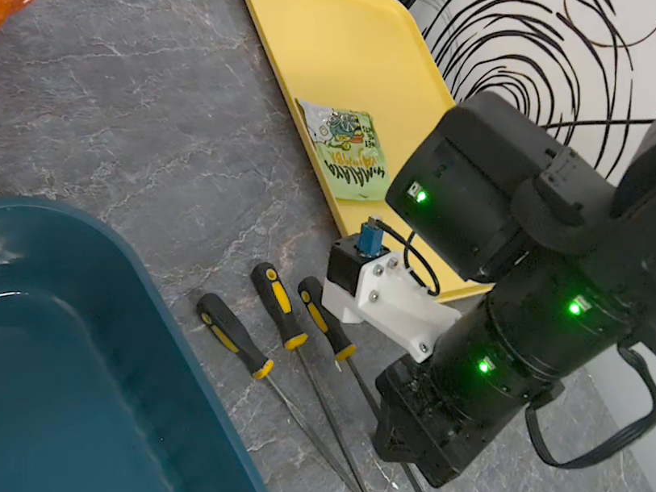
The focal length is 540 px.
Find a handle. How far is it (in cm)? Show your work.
Pixel: (212, 306)
Edge pixels: (202, 297), (266, 376)
Apparent size = sqrt((266 - 202)^2 + (376 - 297)^2) = 102 px
True size ≈ 6.2 cm
Distance from the camera = focal length * true size / apparent size = 540 * 6.2 / 102 = 32.8 cm
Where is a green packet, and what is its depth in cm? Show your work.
Pixel: (341, 132)
Edge pixels: (333, 109), (364, 200)
Apparent size = sqrt((364 - 333)^2 + (200 - 109)^2) = 96 px
True size ≈ 8.8 cm
Distance from the camera = focal length * true size / apparent size = 540 * 8.8 / 96 = 49.5 cm
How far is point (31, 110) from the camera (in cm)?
34.4
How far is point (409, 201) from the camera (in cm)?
25.6
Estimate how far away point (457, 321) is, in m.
0.301
